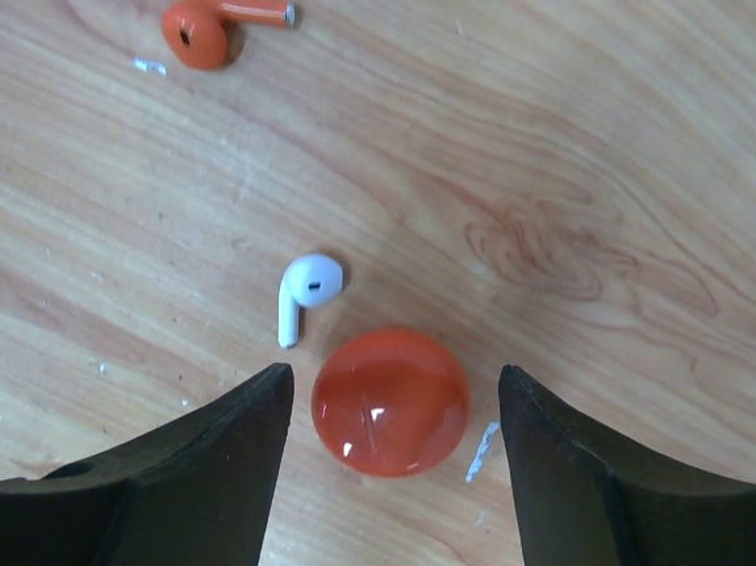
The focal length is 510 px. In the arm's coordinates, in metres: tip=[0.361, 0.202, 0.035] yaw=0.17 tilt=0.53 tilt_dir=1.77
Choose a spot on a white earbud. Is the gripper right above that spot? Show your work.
White earbud: pixel (313, 279)
Where the gripper would land: (394, 379)
Error right in the image ≈ -0.024 m
Error up in the image ≈ 0.028 m
Image right, in the arm's axes = (cos(yaw), sin(yaw)) = (cos(0.17), sin(0.17)) = (0.986, 0.169)
Image up, in the arm's axes = (-sin(yaw), cos(yaw)) = (-0.169, 0.986)
Move = error right · image right + error up · image up = -0.024 · (0.986, 0.169) + 0.028 · (-0.169, 0.986) = (-0.028, 0.024) m
Goal = tip + move = (0.361, 0.202) + (-0.028, 0.024) = (0.333, 0.226) m
Distance to move = √((-0.028)² + 0.024²) = 0.037 m
Lined up (within 0.02 m)? 0.037 ≥ 0.02, so no
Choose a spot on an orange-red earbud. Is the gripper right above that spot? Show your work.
Orange-red earbud: pixel (191, 22)
Where the gripper would land: (394, 379)
Error right in the image ≈ -0.050 m
Error up in the image ≈ 0.094 m
Image right, in the arm's axes = (cos(yaw), sin(yaw)) = (cos(0.17), sin(0.17)) = (0.986, 0.169)
Image up, in the arm's axes = (-sin(yaw), cos(yaw)) = (-0.169, 0.986)
Move = error right · image right + error up · image up = -0.050 · (0.986, 0.169) + 0.094 · (-0.169, 0.986) = (-0.065, 0.084) m
Goal = tip + move = (0.361, 0.202) + (-0.065, 0.084) = (0.296, 0.286) m
Distance to move = √((-0.065)² + 0.084²) = 0.106 m
Lined up (within 0.02 m)? 0.106 ≥ 0.02, so no
